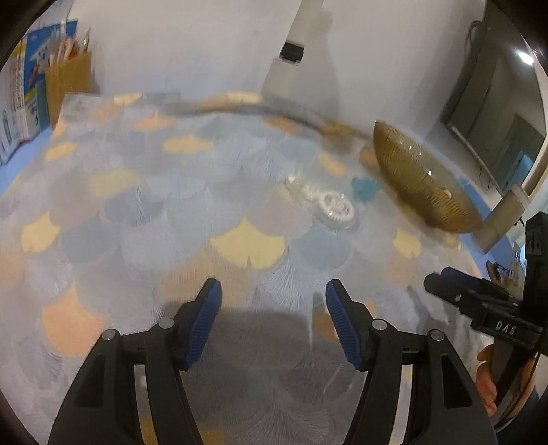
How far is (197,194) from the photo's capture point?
0.560ft

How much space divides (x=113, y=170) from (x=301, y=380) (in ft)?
0.772

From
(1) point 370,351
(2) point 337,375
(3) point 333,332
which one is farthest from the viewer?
(3) point 333,332

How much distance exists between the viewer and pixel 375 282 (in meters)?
0.164

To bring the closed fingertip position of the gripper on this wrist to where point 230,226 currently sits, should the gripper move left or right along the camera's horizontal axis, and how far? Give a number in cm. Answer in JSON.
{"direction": "left", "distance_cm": 3.1}

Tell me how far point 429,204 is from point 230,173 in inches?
9.60

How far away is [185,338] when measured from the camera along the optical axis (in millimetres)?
67

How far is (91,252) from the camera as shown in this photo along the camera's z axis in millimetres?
107

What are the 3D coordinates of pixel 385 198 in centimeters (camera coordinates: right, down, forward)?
(16.2, -4.3, 26.9)

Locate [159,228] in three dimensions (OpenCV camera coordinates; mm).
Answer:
(-82, 0, 138)

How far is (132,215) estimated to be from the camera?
0.448ft

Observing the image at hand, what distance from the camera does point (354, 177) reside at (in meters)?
0.279

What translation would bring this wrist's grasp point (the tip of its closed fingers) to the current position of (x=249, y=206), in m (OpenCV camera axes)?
(-0.019, -0.053, 0.049)

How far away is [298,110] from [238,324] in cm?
29.5

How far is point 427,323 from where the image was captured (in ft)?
0.485

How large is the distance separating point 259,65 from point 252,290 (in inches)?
14.16

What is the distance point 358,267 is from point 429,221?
0.617 ft

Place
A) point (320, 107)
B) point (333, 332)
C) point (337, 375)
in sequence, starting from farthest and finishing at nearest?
point (320, 107) > point (333, 332) > point (337, 375)

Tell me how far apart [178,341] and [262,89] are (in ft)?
1.058

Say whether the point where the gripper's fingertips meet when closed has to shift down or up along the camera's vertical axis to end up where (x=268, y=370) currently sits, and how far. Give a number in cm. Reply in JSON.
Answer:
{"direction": "down", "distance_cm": 4.6}

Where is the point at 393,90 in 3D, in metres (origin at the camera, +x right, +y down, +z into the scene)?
(0.265, -0.301, 0.329)

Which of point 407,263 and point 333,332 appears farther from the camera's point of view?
point 407,263

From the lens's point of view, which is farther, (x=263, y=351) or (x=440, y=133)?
(x=440, y=133)

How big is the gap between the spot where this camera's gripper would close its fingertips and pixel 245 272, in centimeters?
2.0

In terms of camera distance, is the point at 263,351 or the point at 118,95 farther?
the point at 118,95

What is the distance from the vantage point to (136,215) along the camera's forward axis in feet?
0.455

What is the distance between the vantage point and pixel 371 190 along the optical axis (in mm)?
264
